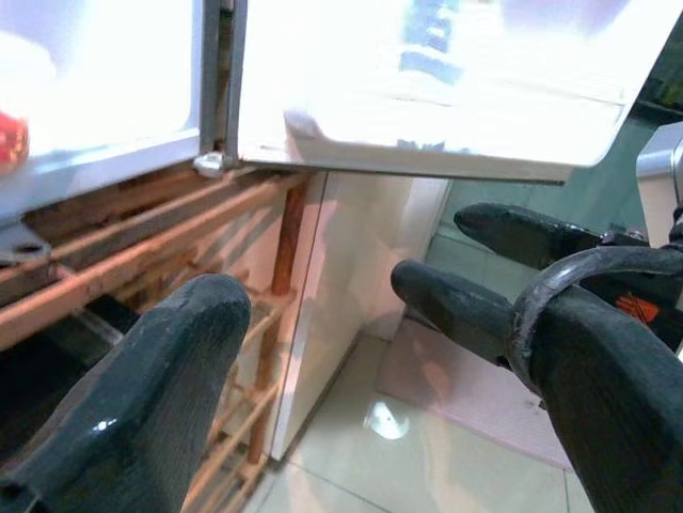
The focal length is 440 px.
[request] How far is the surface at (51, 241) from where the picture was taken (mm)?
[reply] approximately 278 mm
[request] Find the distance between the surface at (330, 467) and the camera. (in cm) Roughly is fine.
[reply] approximately 89 cm
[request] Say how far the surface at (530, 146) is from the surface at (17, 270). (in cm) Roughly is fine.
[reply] approximately 42 cm
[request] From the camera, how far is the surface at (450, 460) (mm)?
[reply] approximately 941 mm
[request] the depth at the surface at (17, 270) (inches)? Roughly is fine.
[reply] approximately 10 in
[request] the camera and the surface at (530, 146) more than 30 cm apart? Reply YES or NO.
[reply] YES
